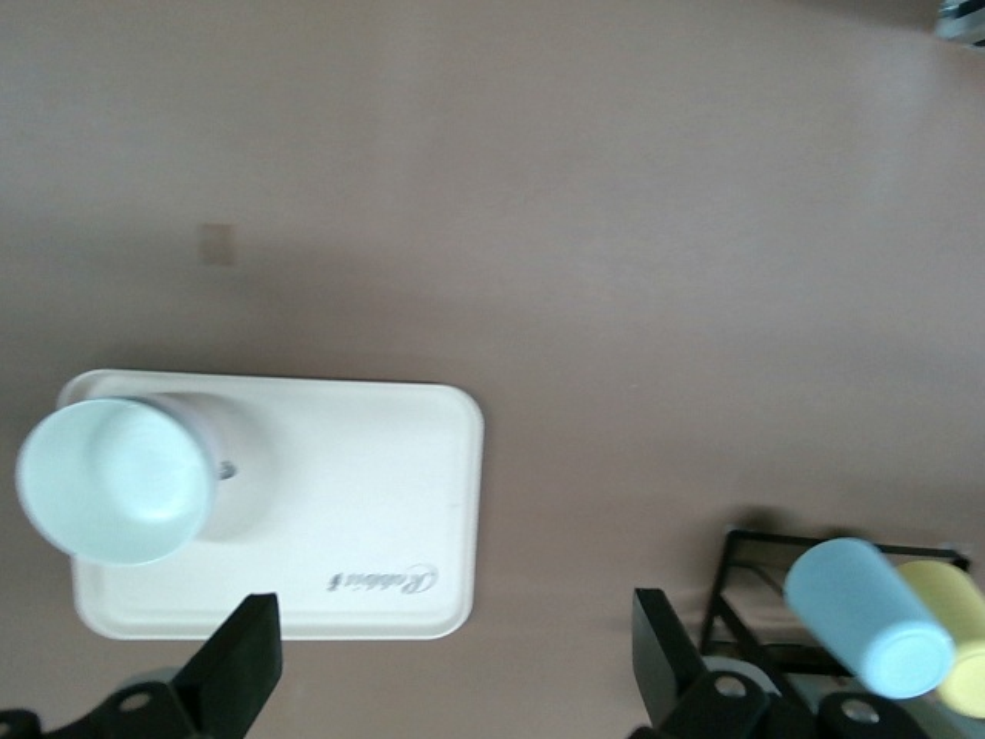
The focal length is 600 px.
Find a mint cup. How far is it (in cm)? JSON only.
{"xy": [117, 476], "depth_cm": 43.7}
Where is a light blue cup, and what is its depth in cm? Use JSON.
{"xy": [847, 591], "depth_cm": 38.6}
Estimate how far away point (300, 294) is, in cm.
43.8
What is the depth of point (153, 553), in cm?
41.6
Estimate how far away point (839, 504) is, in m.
0.52
